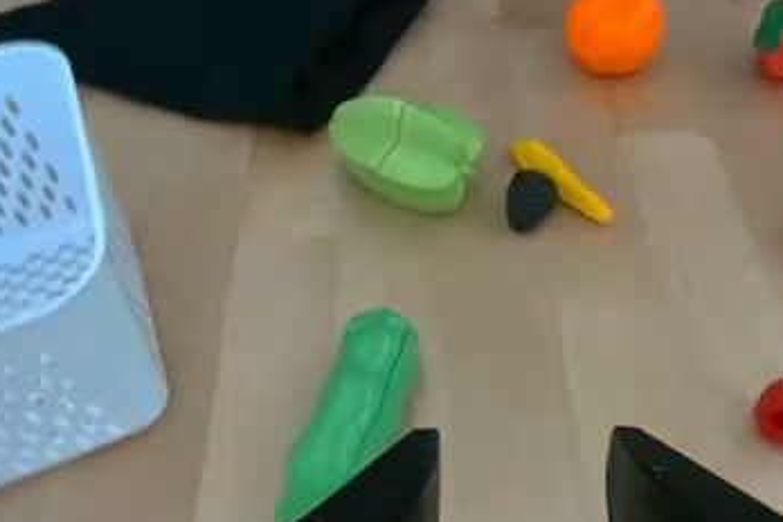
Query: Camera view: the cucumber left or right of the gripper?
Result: Left.
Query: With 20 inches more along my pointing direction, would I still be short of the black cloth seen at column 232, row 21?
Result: No.
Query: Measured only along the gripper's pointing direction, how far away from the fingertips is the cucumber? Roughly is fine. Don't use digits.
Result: Five inches.
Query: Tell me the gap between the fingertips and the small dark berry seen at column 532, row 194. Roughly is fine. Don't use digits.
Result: Nine inches.
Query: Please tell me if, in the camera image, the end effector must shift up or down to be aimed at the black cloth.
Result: Up.
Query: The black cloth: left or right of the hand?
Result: Left.
